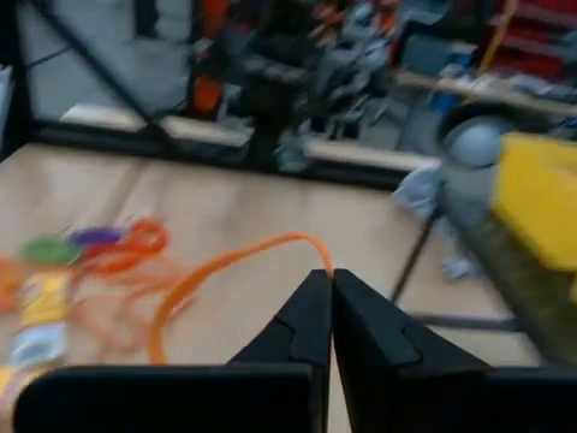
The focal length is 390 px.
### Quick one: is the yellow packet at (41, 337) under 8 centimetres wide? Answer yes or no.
yes

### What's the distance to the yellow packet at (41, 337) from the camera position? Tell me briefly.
The camera is 29.8 centimetres from the yellow packet at (41, 337).

